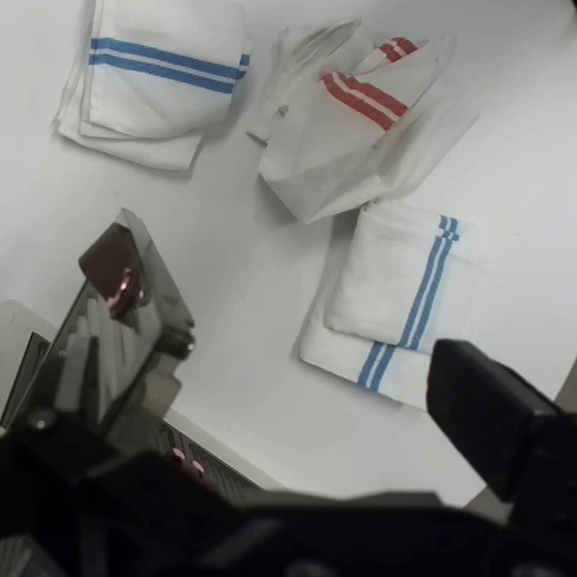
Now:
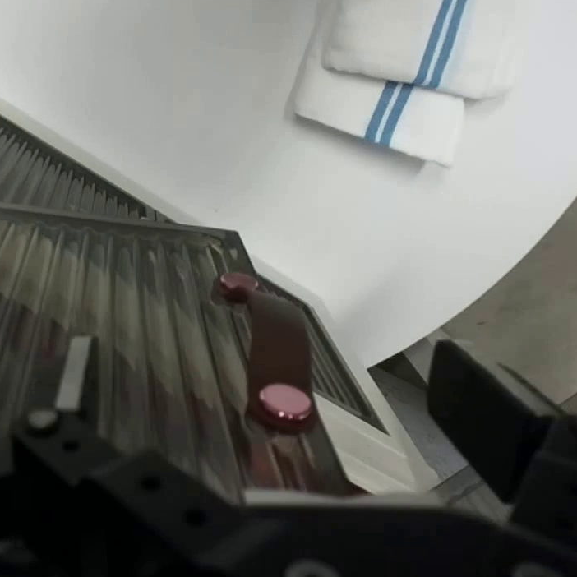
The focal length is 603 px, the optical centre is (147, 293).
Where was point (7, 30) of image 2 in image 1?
[69, 278]
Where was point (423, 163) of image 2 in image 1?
[402, 405]
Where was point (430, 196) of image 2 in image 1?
[410, 428]
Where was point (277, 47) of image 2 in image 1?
[287, 305]
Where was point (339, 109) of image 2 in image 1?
[336, 359]
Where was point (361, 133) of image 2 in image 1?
[354, 379]
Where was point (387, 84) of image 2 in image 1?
[375, 343]
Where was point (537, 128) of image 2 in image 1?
hidden
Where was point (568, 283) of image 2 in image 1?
hidden
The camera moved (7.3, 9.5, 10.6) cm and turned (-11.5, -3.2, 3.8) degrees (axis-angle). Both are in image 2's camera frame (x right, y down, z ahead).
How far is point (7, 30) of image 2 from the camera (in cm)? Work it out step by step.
Same point in image 1: (69, 278)
Lens distortion: small
With the camera's turn undone = (69, 278) rotated by (11.5, 3.2, -3.8) degrees = (97, 159)
Parallax in y = 159 - 30 = 129 px
Pixels from centre = 159 - 293 = -134 px
Depth = (focal length * move down - pixels from centre * move ahead) / parallax = (603 * 9.5 - (-134) * 10.6) / 129 = (5728.5 - (-1420.4)) / 129 = 7148.9 / 129 = 55.4 cm
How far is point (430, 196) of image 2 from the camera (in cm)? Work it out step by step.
Same point in image 1: (410, 428)
Lens distortion: small
With the camera's turn undone = (410, 428) rotated by (11.5, 3.2, -3.8) degrees = (449, 288)
Parallax in y = 288 - 196 = 92 px
Pixels from centre = 288 - 293 = -5 px
Depth = (focal length * move down - pixels from centre * move ahead) / parallax = (603 * 9.5 - (-5) * 10.6) / 92 = (5728.5 - (-53)) / 92 = 5781.5 / 92 = 62.8 cm
